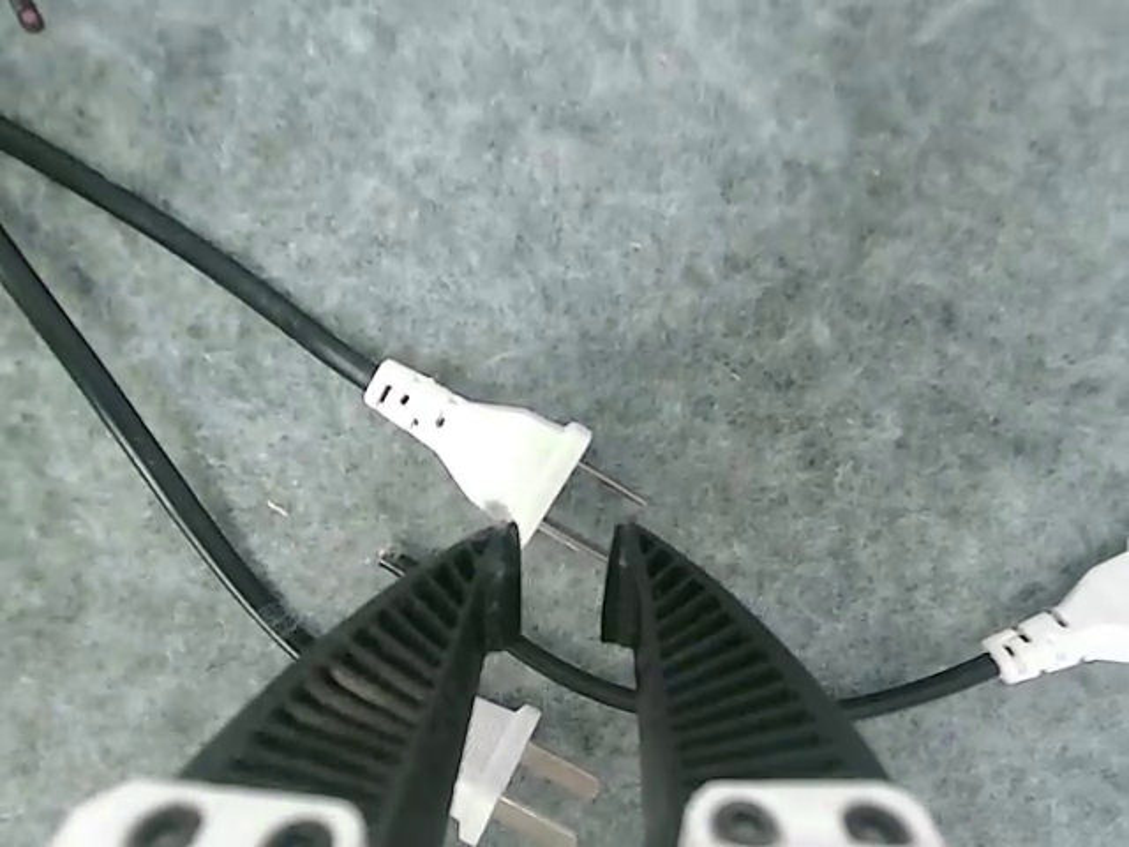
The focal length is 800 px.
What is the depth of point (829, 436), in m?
0.156
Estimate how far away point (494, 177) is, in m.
0.148
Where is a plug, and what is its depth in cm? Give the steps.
Location: (482, 442)
Edges: (466, 492), (533, 411)
Size in pixels = √((533 - 466)² + (492 - 411)²) = 105 px
Actual size ≈ 1.9 cm
Depth = focal length · actual size / size in pixels = 800 · 1.9 / 105 = 14.5 cm
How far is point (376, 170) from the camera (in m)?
0.147
